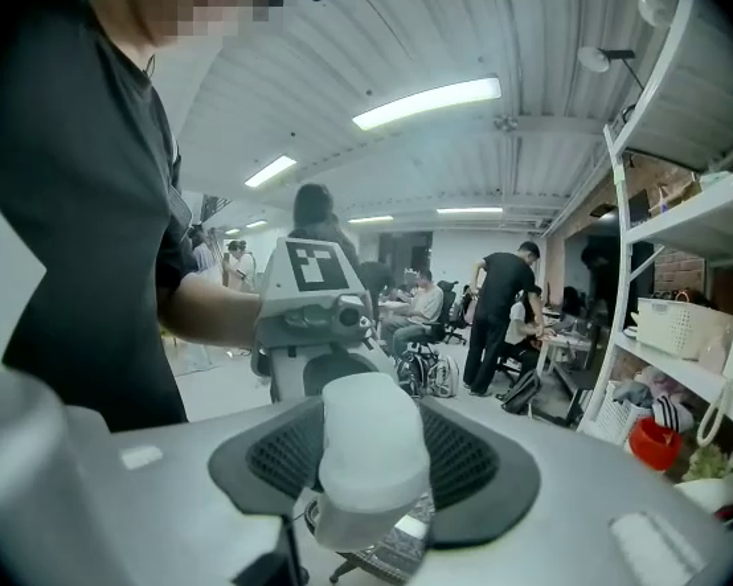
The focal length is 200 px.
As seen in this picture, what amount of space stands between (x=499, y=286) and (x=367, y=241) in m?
3.997

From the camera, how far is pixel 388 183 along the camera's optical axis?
3425 mm

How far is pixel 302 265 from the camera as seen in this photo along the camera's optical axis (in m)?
0.166

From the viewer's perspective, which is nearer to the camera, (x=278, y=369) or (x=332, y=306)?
(x=278, y=369)

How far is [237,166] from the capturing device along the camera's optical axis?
266.7 cm

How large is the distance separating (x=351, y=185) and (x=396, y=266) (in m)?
2.231

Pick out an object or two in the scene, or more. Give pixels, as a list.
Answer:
- lid (373, 437)

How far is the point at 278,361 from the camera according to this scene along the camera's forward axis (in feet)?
0.473

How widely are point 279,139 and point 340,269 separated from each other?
3.029 m

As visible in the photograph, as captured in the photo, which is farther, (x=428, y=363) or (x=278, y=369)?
(x=428, y=363)

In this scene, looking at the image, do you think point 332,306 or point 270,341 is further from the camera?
point 332,306

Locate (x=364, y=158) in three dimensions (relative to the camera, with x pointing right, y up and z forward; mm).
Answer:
(-34, 1788, 2372)

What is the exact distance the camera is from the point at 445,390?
179.2 cm

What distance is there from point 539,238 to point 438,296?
3.446 m

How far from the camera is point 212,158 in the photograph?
90.99 inches

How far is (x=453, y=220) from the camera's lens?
170.08 inches

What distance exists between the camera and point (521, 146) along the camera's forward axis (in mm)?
1709

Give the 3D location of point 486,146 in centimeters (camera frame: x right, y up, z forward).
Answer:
(146.0, 183.2, 192.8)
